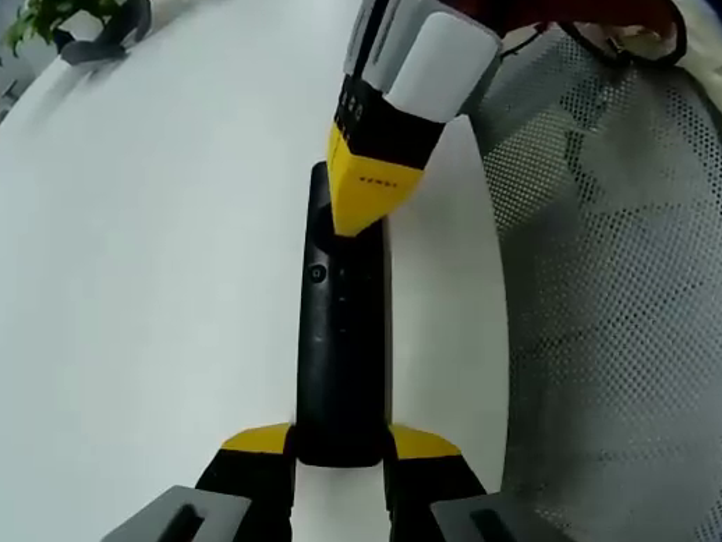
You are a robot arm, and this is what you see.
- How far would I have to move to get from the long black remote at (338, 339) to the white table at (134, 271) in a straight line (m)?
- about 0.131 m
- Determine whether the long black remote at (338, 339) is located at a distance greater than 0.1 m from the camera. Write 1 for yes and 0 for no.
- 1
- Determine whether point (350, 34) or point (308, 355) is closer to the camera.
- point (308, 355)
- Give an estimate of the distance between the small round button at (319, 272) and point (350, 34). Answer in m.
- about 0.272 m
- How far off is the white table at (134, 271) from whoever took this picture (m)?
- about 0.141 m
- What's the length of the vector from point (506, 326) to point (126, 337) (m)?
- about 0.215 m
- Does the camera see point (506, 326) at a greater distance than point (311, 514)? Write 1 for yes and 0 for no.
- 1
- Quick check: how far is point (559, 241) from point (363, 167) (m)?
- about 0.147 m
